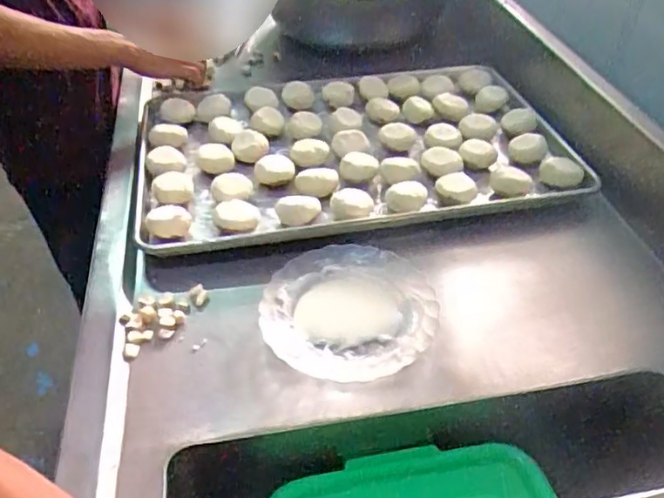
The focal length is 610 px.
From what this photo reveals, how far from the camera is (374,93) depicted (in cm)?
106.4

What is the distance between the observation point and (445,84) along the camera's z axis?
1.14 meters

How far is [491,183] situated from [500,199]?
4.0 centimetres

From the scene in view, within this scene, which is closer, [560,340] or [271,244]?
[560,340]

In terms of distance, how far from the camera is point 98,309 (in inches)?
27.22

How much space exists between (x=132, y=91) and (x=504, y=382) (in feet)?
2.33

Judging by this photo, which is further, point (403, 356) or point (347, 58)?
point (347, 58)

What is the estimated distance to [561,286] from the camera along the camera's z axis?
711 millimetres

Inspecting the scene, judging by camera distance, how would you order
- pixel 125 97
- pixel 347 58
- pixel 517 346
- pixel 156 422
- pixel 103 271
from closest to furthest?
pixel 156 422 < pixel 517 346 < pixel 103 271 < pixel 125 97 < pixel 347 58

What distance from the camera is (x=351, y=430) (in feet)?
1.92

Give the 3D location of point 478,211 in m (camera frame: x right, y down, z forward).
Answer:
(0.197, -0.051, 0.814)

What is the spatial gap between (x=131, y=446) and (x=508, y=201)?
56.0 cm

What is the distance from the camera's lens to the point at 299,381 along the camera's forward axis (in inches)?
24.16

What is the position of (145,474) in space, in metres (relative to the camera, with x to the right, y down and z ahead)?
(-0.165, 0.200, 0.539)

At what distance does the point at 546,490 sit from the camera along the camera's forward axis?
0.58 m

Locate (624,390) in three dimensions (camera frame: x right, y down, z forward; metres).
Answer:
(0.299, 0.145, 0.622)

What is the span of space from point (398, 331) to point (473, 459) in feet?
0.48

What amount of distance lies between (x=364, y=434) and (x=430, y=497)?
85 mm

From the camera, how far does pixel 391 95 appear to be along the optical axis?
107.6 cm

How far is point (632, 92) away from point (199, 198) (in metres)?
0.76

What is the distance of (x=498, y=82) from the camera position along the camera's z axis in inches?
43.50

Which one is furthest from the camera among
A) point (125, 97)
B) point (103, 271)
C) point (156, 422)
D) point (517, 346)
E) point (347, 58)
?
point (347, 58)

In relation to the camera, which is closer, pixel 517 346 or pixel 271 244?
pixel 517 346
